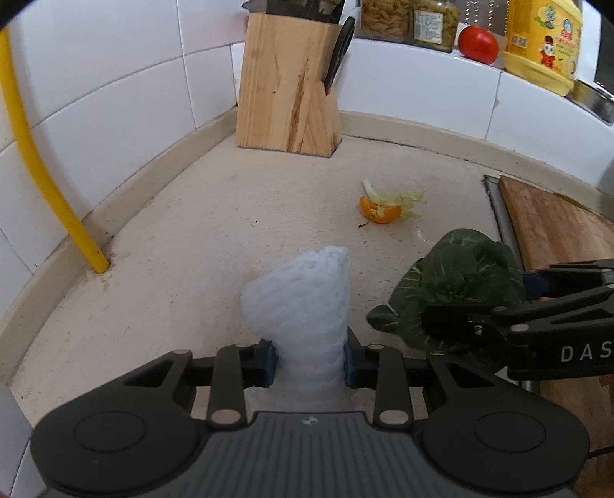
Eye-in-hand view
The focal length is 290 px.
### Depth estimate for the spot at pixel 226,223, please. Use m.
0.291 m

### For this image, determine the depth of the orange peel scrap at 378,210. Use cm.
27.0 cm

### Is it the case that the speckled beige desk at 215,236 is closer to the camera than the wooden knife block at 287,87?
yes

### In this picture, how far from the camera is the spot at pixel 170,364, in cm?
8.3 cm

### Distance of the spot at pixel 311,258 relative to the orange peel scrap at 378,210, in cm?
16.5 cm

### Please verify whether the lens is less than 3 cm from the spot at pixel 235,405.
no

